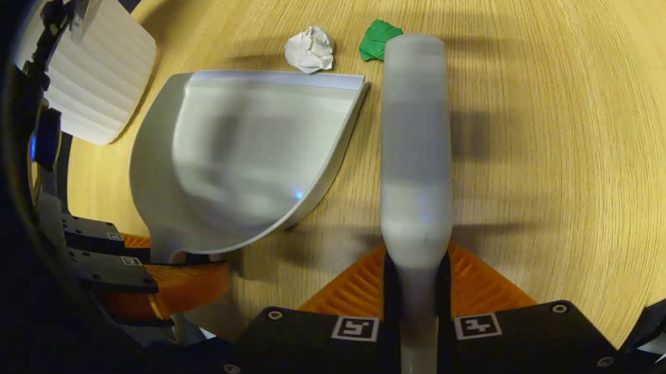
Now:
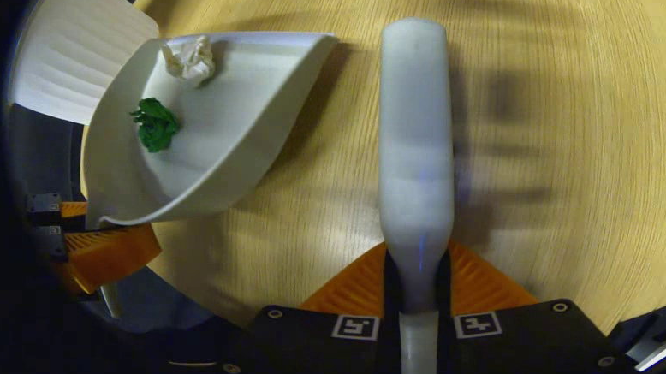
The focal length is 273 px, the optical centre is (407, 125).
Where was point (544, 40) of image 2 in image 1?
[538, 51]
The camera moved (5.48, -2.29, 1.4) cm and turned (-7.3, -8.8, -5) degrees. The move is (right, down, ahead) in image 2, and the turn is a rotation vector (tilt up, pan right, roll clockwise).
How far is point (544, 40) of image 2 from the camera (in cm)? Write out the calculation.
Same point in image 1: (538, 51)
Lens distortion: too large to triangulate
Depth by eye ≈ 17.0 cm
